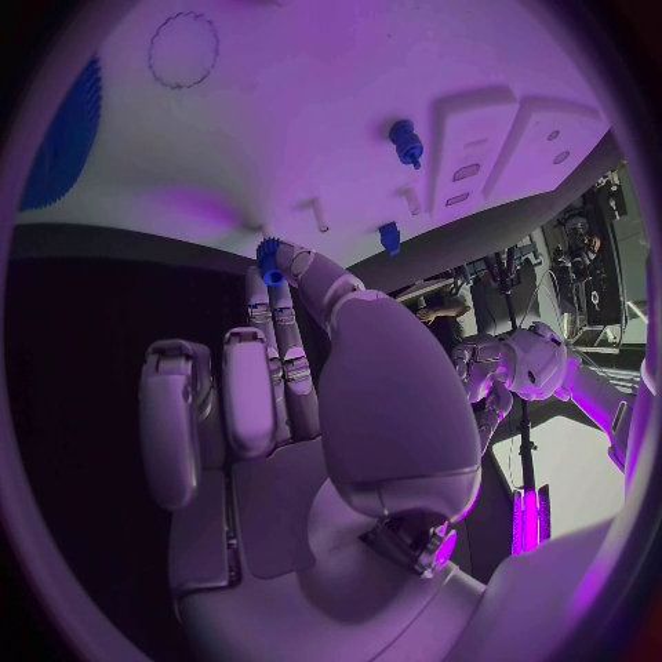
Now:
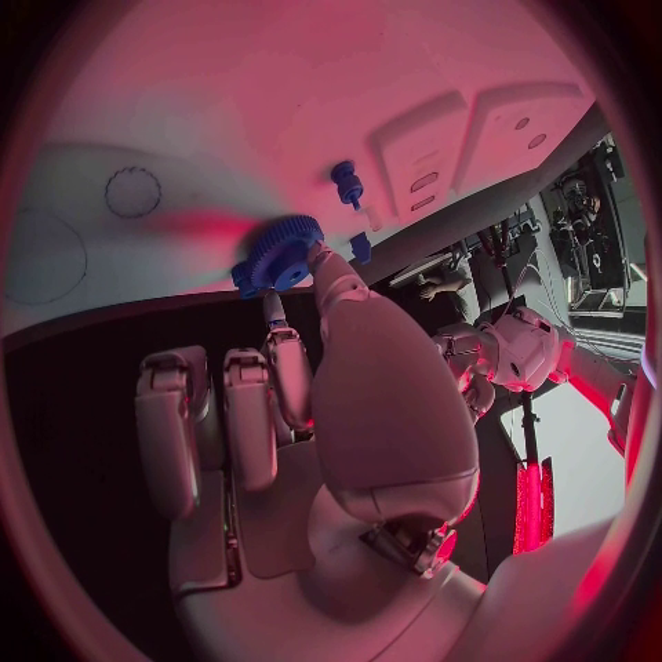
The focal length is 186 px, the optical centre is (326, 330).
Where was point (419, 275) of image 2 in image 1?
[421, 297]
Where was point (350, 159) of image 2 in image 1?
[412, 120]
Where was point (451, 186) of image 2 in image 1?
[483, 190]
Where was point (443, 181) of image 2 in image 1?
[480, 178]
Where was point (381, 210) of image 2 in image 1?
[417, 198]
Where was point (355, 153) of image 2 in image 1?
[417, 116]
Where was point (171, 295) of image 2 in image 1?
[178, 240]
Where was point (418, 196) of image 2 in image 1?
[456, 189]
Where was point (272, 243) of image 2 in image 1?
moved
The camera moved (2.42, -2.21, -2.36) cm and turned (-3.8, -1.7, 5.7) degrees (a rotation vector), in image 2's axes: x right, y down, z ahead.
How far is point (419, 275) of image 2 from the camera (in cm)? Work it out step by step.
In image 1: (421, 297)
Lens distortion: too large to triangulate
Depth by eye ≈ 148.1 cm
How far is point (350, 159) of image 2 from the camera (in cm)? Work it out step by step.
In image 1: (412, 120)
Lens distortion: too large to triangulate
Depth by eye ≈ 8.4 cm
